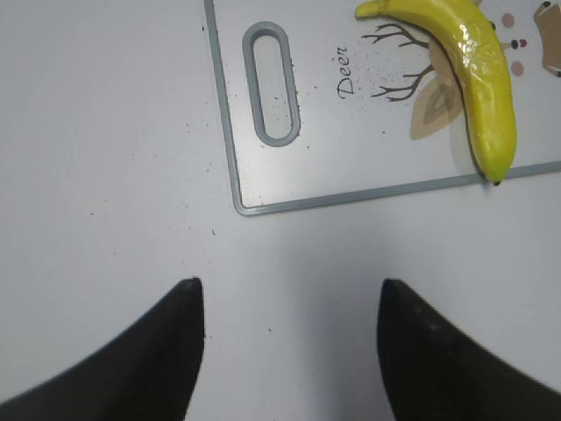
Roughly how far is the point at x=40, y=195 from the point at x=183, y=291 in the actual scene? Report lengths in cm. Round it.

The distance is about 34 cm.

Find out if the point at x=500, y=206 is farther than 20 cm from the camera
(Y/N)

Y

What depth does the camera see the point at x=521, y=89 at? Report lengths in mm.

Roughly 372 mm.

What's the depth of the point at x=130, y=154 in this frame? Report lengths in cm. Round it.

Approximately 38 cm.

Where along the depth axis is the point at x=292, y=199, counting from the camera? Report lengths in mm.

It's 374 mm away.

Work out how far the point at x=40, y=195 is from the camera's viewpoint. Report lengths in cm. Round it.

Somewhere near 38 cm.

